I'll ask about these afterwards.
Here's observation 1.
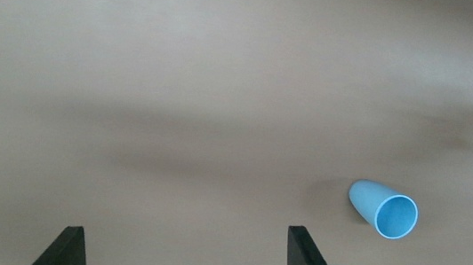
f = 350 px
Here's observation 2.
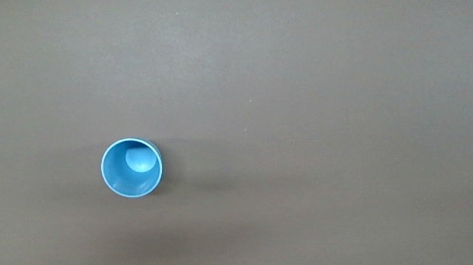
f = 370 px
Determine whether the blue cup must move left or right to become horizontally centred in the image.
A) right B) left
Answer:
A
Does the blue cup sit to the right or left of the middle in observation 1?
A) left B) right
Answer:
B
